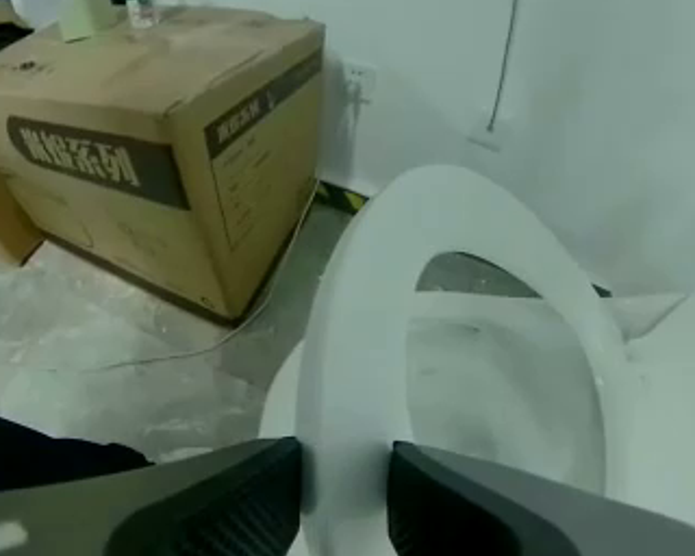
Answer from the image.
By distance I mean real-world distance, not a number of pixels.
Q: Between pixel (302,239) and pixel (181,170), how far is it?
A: ~55.8 cm
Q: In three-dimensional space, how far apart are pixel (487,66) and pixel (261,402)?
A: Roughly 85.7 cm.
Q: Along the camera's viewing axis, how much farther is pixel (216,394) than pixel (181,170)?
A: 28.8 cm farther.
